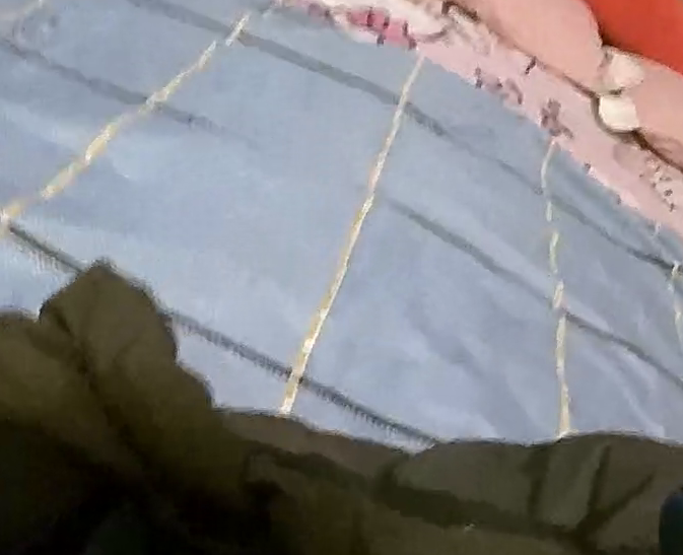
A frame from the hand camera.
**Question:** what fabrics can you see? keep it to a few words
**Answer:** blue striped cloth, pink patterned fabric, dark olive fabric

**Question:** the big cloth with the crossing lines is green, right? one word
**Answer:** blue

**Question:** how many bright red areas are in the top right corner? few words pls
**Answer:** just one

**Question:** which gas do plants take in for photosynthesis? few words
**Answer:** carbon dioxide

**Question:** Which sits closer to the camera, pixel (625, 56) or the point near (218, 152), in this frame?
**Answer:** The point near (218, 152)

